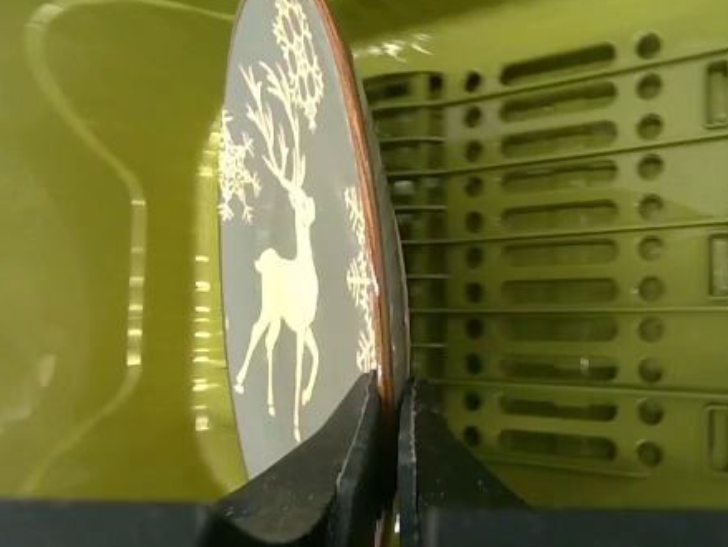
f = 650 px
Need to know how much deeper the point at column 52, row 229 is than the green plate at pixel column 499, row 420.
Not in view.
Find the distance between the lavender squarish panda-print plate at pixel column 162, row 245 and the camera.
Lavender squarish panda-print plate not found.
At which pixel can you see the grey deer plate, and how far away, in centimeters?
column 291, row 226, 21.4 centimeters
